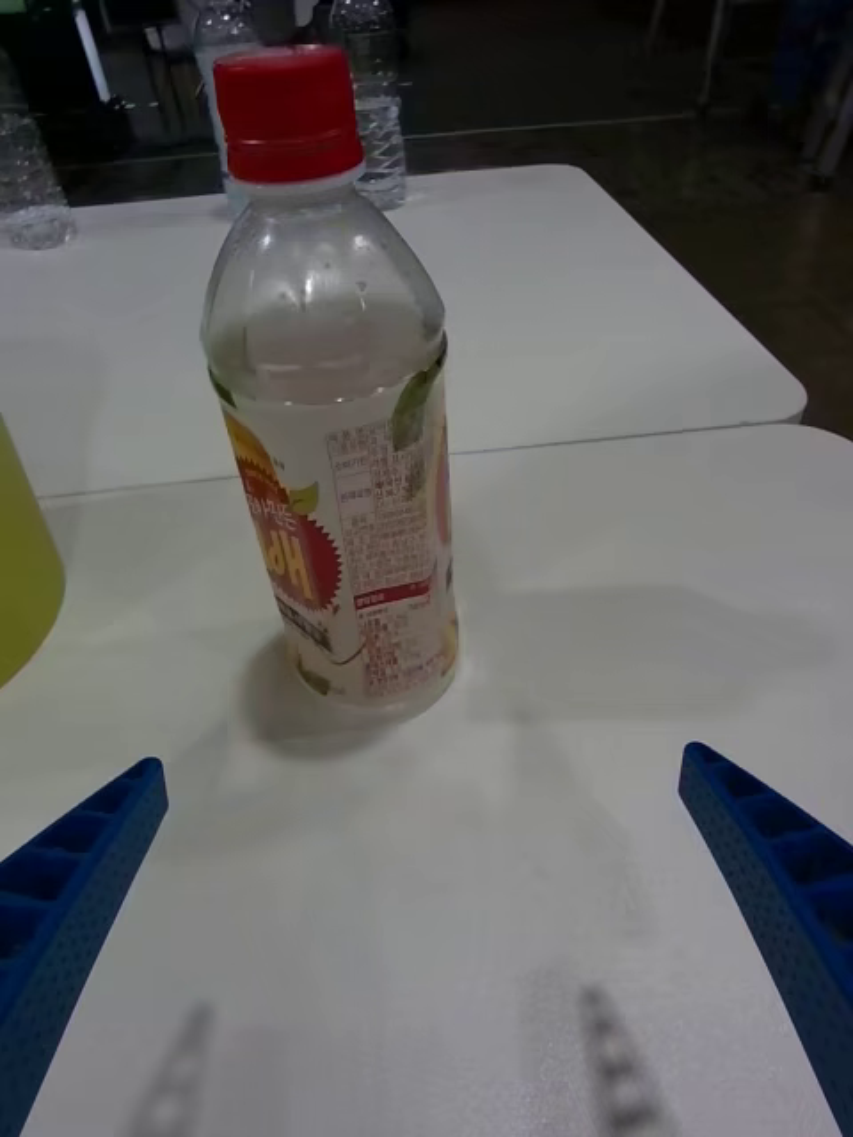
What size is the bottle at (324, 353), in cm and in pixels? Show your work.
Real size ~ 19.6 cm
Edges: (313, 46), (338, 700)
Size in pixels = sqrt((338 - 313)**2 + (700 - 46)**2) = 654 px
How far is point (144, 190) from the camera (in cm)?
299.2
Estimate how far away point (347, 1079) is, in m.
0.186
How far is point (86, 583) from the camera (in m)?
0.339
